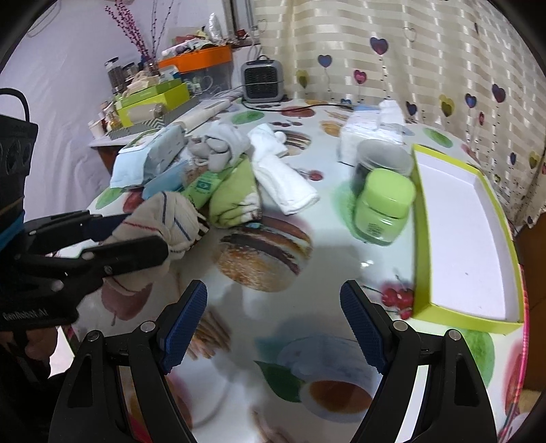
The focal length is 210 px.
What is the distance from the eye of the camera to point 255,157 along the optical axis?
284 millimetres

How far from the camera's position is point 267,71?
46.1 cm

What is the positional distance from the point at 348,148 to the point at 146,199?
28.9 cm

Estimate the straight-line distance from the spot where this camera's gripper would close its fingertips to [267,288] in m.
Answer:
0.053

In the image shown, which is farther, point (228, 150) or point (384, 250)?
point (228, 150)

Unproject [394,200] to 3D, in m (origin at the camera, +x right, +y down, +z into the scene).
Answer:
(0.103, -0.024, 0.153)

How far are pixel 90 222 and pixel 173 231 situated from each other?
0.074 m

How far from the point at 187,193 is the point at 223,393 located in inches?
8.15

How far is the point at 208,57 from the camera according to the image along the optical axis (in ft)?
1.777

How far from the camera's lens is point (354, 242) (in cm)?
20.1

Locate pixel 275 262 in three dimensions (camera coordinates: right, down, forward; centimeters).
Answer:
(0.3, 3.2, 19.5)

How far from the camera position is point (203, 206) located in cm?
24.5

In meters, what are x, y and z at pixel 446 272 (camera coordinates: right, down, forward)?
(0.185, 0.046, 0.161)

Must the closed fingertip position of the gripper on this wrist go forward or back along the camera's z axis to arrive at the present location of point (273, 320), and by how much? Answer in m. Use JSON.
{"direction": "forward", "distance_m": 0.030}

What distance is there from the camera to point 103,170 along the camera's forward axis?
0.860m

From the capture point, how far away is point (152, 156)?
0.283 m

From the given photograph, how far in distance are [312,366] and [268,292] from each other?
0.074 metres

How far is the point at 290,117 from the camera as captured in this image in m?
0.438

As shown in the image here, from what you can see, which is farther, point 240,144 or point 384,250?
point 240,144

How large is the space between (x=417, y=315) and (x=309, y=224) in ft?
0.470

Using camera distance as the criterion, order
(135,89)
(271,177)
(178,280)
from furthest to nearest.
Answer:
(135,89) → (271,177) → (178,280)

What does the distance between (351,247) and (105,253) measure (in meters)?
0.202

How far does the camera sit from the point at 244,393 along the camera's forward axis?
0.121 metres

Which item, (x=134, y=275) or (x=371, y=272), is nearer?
(x=134, y=275)

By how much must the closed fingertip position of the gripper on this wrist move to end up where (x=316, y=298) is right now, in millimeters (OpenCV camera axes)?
(37, 23, 39)

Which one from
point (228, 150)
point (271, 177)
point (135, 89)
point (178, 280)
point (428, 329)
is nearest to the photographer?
point (428, 329)

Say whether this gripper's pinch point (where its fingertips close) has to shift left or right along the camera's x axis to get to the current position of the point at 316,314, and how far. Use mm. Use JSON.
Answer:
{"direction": "right", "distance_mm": 35}
